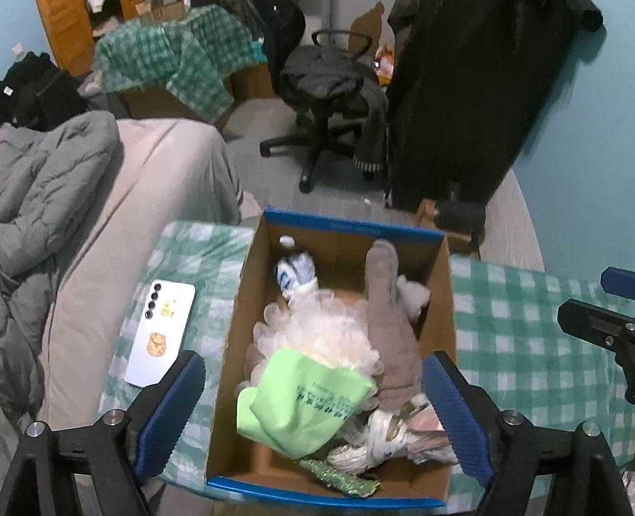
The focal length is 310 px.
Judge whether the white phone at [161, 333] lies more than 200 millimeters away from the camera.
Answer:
yep
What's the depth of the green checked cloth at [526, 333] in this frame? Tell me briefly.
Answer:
I'd say 406 millimeters.
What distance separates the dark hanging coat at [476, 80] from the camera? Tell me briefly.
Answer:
I'd say 775 millimeters.
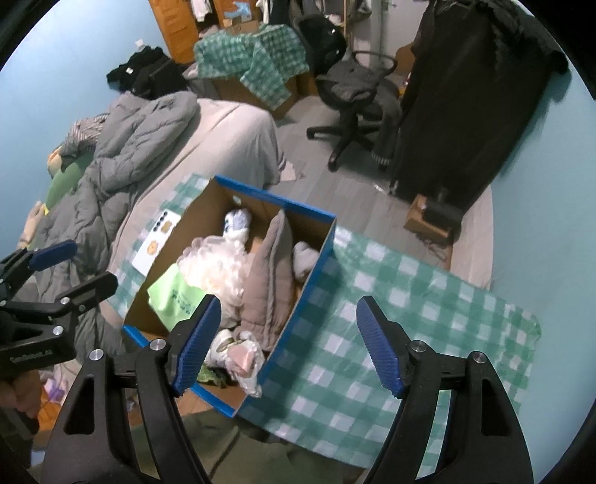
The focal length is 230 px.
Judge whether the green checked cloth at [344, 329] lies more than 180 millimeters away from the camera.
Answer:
yep
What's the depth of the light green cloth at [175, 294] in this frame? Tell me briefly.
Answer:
I'd say 282 millimeters.
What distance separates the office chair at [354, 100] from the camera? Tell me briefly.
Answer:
I'd say 923 millimeters.
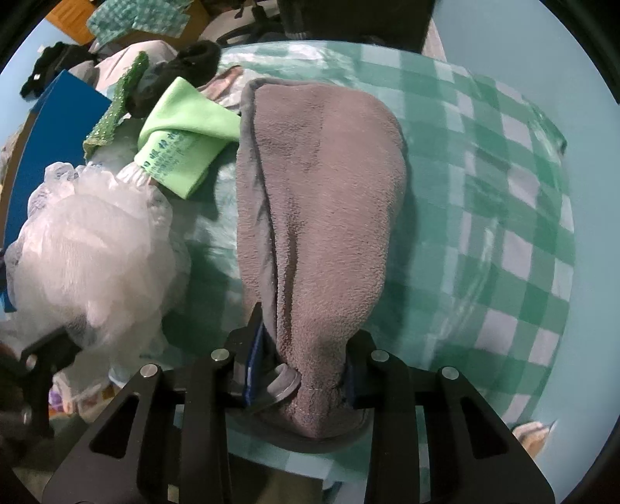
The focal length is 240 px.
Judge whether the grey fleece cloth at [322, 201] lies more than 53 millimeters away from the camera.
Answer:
yep
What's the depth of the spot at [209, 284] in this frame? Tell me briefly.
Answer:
I'd say 165 millimeters.
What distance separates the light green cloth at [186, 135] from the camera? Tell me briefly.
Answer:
I'd say 140 millimeters.
